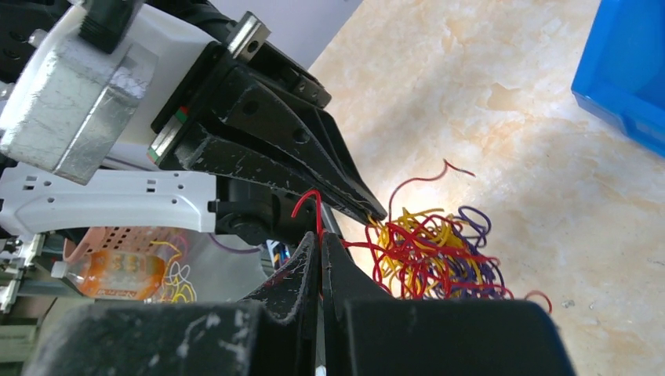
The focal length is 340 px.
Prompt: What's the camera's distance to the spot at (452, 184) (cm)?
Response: The spot at (452, 184) sits about 35.7cm away.

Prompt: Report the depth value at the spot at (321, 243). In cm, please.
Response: 12.8cm, roughly.

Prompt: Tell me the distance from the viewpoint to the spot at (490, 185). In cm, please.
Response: I'd estimate 32.9cm.

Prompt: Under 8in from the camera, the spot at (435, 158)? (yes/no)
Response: No

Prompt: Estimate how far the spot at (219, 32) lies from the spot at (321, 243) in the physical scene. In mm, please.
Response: I'd say 124mm.

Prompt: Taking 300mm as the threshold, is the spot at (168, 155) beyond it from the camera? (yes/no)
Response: No

